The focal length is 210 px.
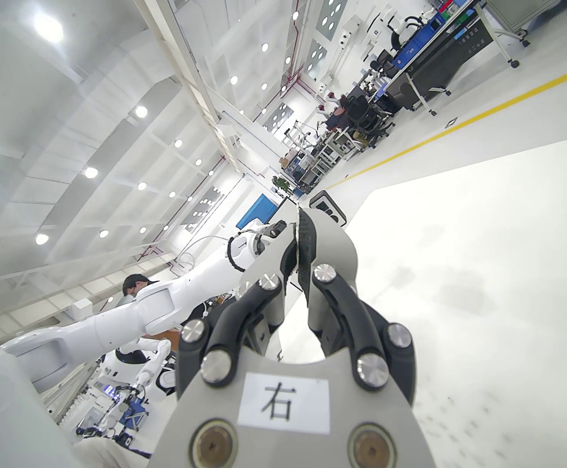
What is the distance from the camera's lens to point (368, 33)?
3479 mm

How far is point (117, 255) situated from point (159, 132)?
10.310 feet

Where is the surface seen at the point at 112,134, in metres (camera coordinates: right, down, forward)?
(-2.594, -1.339, 3.017)

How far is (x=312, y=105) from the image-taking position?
21.697ft

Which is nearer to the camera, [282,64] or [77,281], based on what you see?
[77,281]

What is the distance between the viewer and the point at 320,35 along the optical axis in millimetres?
5744

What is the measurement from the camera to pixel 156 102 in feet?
10.836

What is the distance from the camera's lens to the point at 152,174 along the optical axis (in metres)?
4.362

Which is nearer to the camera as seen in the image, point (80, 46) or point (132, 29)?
point (80, 46)

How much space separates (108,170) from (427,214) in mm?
4404

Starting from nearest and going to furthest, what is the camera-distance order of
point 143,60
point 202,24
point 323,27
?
point 143,60 → point 202,24 → point 323,27

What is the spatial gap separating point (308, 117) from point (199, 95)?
12.502 feet

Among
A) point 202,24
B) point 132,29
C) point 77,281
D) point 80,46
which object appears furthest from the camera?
point 77,281

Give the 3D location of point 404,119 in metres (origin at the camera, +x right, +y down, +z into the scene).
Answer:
(2.227, -1.928, 3.830)

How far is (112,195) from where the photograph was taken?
3.699 meters

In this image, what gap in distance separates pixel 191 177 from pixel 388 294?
618.8cm

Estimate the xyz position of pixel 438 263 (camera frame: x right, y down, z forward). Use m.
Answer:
(0.248, 0.065, 0.331)

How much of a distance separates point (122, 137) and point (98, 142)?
435 mm

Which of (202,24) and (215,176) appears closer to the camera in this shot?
(202,24)

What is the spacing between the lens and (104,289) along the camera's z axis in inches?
179.49

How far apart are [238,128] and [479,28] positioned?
4305 mm

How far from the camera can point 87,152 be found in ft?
9.073

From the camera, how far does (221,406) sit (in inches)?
1.96
